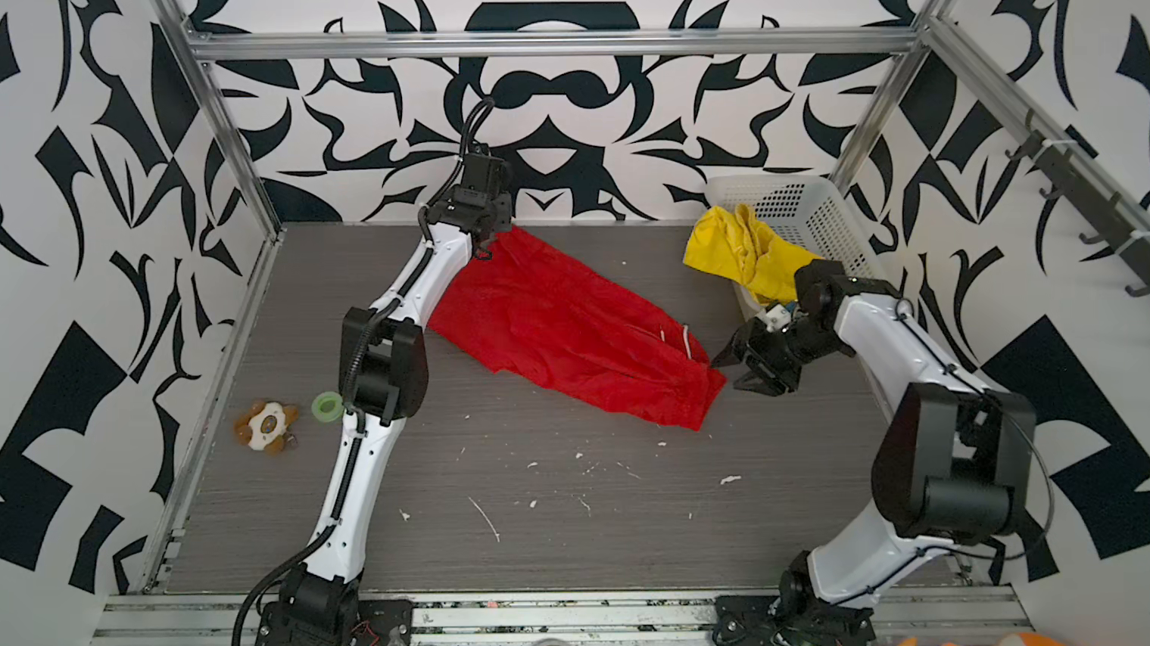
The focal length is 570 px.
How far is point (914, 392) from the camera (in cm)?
48.5
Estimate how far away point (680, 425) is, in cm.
91.2
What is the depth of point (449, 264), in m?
0.754
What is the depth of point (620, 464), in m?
0.904
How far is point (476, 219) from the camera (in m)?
0.795
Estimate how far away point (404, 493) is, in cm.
87.7
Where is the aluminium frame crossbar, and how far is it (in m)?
(903, 43), 0.960 m
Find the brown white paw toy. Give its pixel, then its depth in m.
(268, 425), 0.912 m
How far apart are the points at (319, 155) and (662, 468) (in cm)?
87.1
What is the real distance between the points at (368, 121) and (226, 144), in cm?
27.8
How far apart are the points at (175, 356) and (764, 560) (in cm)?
96.5
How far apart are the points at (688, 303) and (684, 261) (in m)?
0.089
